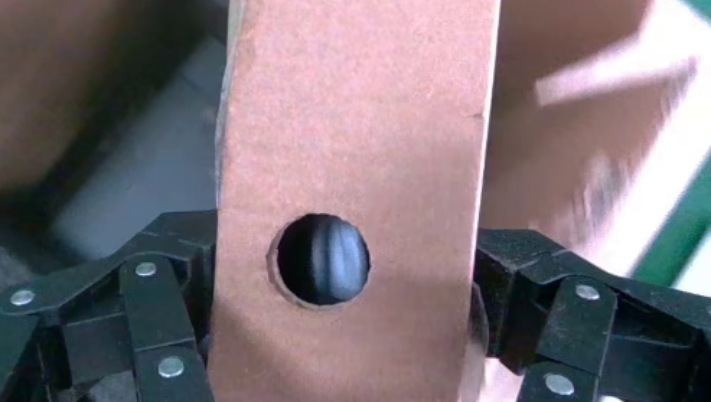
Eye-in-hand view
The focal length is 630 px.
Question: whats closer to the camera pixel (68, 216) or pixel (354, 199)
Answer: Pixel (354, 199).

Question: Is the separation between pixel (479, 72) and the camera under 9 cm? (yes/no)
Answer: No.

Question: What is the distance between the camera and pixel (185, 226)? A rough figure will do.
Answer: 13 cm.

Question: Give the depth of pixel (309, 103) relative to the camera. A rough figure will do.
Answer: 12 cm.

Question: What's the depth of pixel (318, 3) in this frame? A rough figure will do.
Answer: 12 cm.

